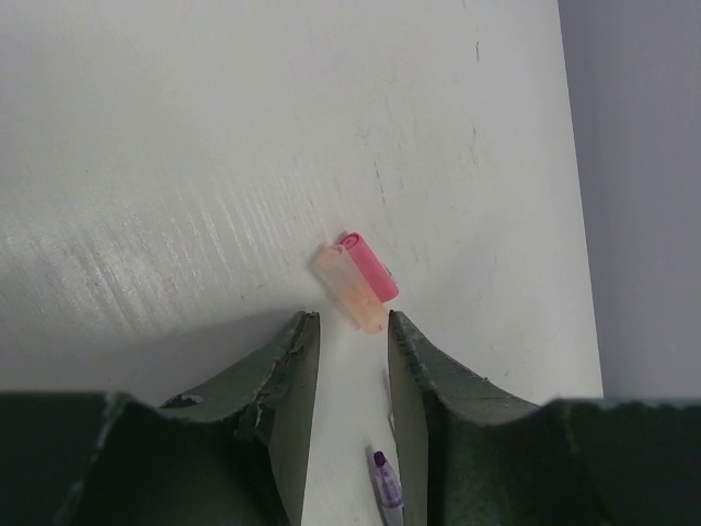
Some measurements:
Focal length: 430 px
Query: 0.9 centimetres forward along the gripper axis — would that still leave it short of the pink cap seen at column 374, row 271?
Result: yes
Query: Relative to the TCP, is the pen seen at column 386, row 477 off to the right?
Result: yes
